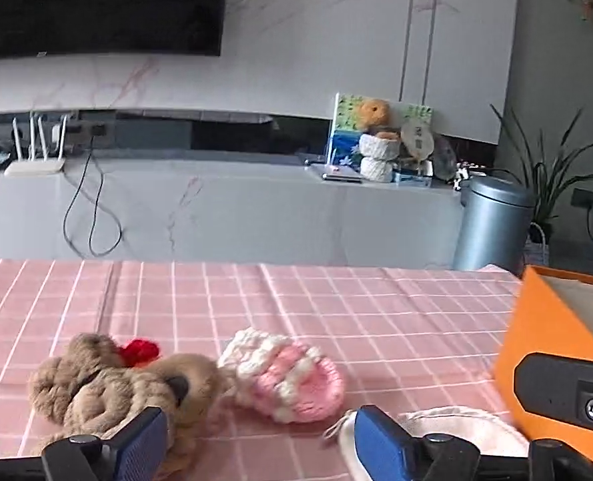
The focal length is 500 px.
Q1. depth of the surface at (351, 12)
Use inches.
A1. The distance from the camera to the surface at (351, 12) is 67.0 in.

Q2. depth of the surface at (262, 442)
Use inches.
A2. The distance from the camera to the surface at (262, 442) is 13.0 in.

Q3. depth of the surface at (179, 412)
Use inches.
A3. The distance from the camera to the surface at (179, 412) is 10.9 in.

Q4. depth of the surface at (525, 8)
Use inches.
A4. The distance from the camera to the surface at (525, 8) is 71.8 in.

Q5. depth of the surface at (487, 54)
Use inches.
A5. The distance from the camera to the surface at (487, 54) is 72.7 in.

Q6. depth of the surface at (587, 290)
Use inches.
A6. The distance from the camera to the surface at (587, 290) is 16.3 in.

